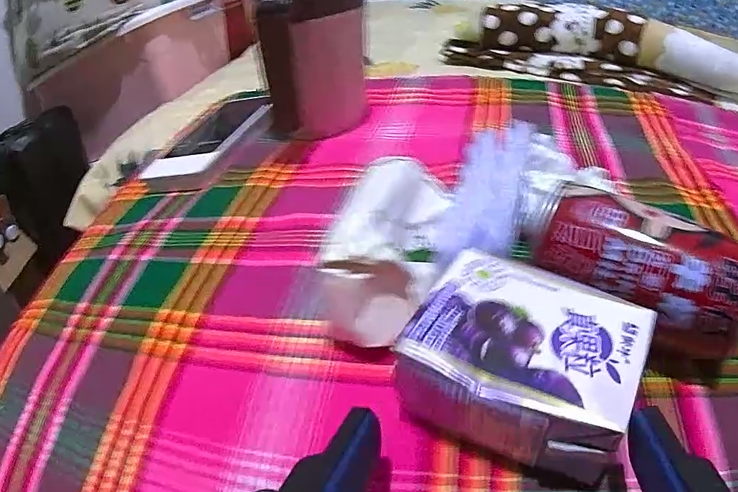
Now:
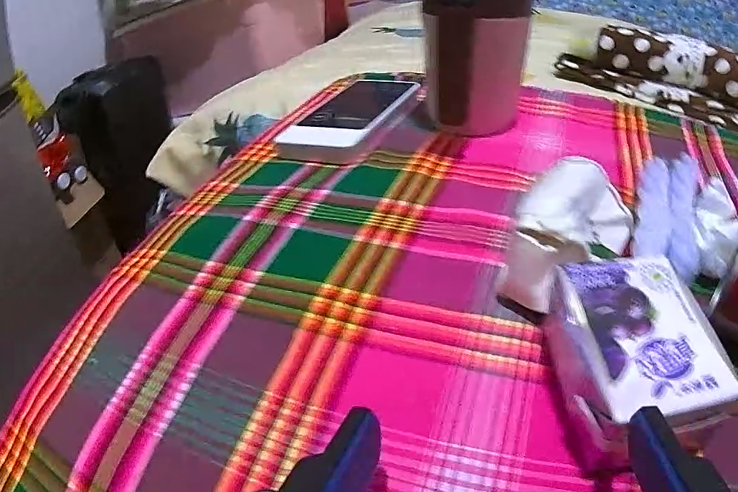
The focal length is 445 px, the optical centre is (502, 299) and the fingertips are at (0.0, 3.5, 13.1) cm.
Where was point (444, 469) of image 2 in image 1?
[237, 475]
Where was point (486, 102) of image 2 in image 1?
[325, 103]
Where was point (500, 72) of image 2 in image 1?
[335, 70]
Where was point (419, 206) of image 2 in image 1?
[254, 218]
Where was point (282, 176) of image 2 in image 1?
[147, 210]
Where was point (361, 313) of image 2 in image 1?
[186, 332]
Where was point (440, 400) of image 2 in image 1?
[242, 408]
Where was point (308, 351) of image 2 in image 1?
[143, 374]
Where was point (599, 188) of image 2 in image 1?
[414, 186]
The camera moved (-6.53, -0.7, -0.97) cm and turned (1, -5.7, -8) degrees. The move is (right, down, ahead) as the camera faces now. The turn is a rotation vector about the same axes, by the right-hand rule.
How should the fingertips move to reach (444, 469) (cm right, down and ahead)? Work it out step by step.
Match in image 1: (237, 475)
Lens distortion: too large to triangulate
Estimated depth ≈ 14.2 cm
Right of the camera ≈ -2.0 cm
Down from the camera ≈ 5.8 cm
From the fingertips = (right, down, depth) - fingertips = (-2.0, 5.8, 14.2) - (0.0, 3.5, 13.1) = (-2.0, 2.3, 1.1) cm
Between the fingers? no
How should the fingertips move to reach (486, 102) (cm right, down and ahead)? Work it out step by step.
Match in image 1: (325, 103)
Lens distortion: too large to triangulate
Estimated depth ≈ 29.9 cm
Right of the camera ≈ -1.2 cm
Down from the camera ≈ -14.2 cm
From the fingertips = (right, down, depth) - fingertips = (-1.2, -14.2, 29.9) - (0.0, 3.5, 13.1) = (-1.2, -17.7, 16.8) cm
Between the fingers? no
